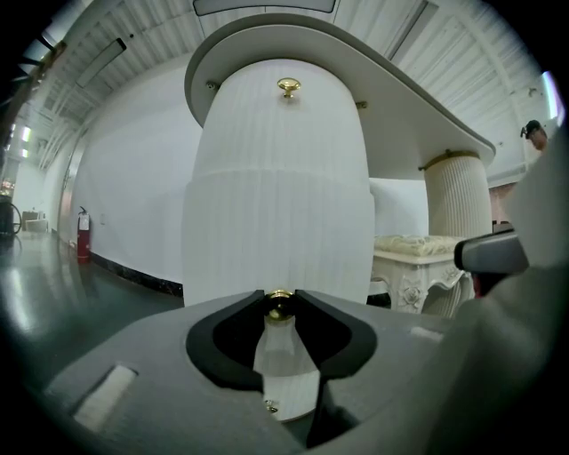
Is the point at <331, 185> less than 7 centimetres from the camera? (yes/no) No.
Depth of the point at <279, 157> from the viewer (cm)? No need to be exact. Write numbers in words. Thirteen centimetres.
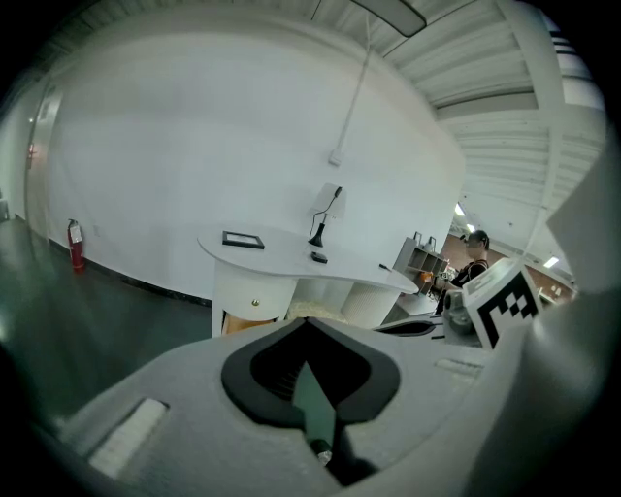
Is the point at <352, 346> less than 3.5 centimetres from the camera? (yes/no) No.
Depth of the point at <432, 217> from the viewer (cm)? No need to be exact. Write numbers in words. One hundred forty-four centimetres.
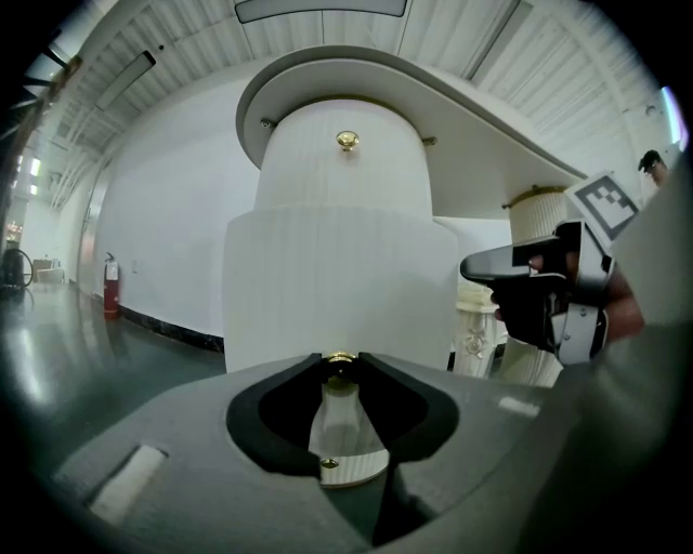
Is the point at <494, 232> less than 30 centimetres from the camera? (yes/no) No.
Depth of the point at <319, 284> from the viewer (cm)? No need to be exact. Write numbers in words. Twelve centimetres.
